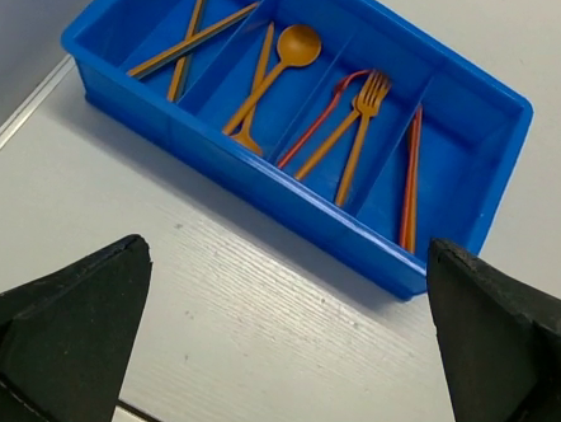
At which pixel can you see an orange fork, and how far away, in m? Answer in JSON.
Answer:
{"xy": [363, 127], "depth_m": 0.467}

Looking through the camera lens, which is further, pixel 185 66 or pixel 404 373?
pixel 185 66

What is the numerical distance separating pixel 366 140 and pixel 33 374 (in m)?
0.415

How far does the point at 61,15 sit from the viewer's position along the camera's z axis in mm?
446

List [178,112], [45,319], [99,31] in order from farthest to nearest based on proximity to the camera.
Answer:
1. [99,31]
2. [178,112]
3. [45,319]

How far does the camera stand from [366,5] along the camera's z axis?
1.421 feet

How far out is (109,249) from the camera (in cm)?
13.1

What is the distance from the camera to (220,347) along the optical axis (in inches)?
15.70

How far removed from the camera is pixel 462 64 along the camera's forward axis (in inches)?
16.86

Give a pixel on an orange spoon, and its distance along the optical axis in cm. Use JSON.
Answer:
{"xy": [274, 70], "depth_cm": 46.9}

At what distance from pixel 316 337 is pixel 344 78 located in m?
0.246

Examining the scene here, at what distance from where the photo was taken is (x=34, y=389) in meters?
0.092

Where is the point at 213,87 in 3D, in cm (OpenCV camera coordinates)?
(-6.0, -11.3, 45.3)

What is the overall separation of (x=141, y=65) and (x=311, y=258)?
22.7 cm

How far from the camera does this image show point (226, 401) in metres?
0.388

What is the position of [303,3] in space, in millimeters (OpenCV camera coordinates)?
(23, -199, 468)

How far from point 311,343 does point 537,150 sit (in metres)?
0.322

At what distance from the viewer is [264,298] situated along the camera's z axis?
1.366 feet

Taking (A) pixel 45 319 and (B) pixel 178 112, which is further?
(B) pixel 178 112
